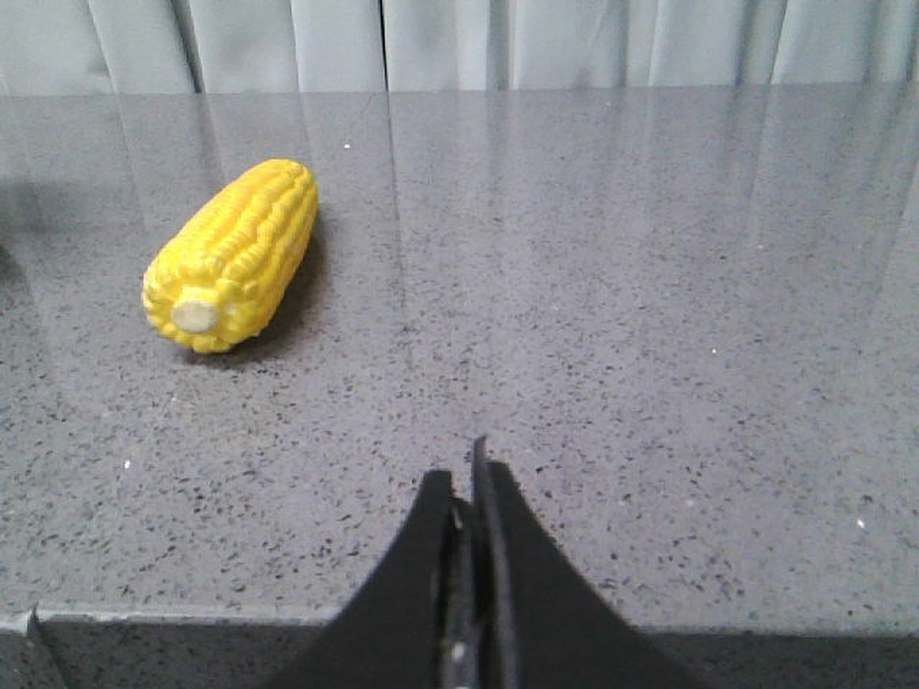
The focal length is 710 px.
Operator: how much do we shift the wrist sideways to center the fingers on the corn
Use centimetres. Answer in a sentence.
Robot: Centering the tool tip on the corn calls for a sideways translation of 9.4 cm to the left.
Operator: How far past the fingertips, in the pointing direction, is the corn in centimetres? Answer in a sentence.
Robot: The along-axis distance from the fingertips to the corn works out to 15.8 cm.
